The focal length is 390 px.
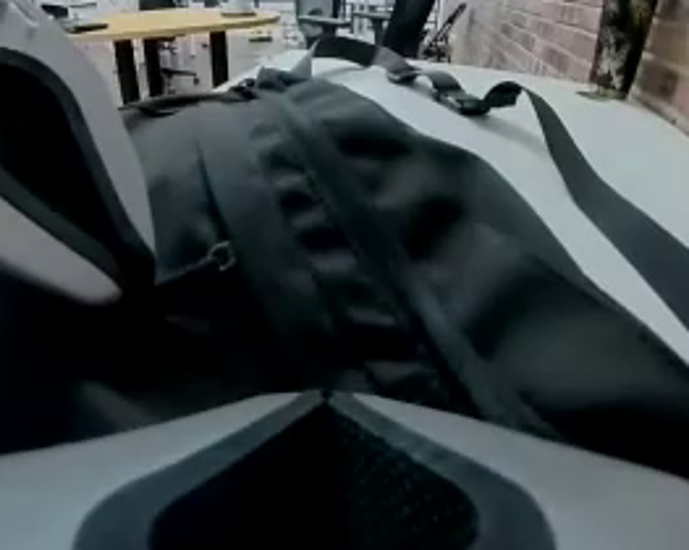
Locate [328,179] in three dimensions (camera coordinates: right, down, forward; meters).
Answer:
(-0.006, -0.037, 0.150)

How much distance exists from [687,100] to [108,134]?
2.074ft

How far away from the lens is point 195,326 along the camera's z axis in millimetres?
127

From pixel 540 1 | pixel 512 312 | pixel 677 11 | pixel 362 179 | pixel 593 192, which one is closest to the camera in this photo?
pixel 512 312

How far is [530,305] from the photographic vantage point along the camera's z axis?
0.103 m

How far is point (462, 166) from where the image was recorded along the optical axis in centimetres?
15.5

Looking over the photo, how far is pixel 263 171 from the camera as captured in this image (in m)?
0.153

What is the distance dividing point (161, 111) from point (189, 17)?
4.178 ft

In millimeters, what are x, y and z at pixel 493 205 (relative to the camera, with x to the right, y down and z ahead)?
(55, -24, 138)

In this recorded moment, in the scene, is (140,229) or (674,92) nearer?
(140,229)

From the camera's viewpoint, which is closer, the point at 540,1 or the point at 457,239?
the point at 457,239

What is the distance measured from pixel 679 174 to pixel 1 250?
471mm

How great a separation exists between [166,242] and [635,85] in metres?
0.730

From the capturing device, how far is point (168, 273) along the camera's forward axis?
0.133m

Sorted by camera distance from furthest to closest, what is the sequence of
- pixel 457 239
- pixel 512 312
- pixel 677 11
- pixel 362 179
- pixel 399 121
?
pixel 677 11
pixel 399 121
pixel 362 179
pixel 457 239
pixel 512 312

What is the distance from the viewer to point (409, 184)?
0.492 feet

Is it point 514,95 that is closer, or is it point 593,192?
point 593,192

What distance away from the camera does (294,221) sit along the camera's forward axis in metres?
0.138

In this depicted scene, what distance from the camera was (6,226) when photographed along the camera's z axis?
87mm

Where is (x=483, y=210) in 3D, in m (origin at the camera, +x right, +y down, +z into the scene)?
(0.050, -0.022, 0.138)

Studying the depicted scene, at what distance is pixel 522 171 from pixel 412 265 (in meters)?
0.206

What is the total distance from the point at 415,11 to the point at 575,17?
90.2 cm

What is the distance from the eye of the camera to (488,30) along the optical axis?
188.2 centimetres
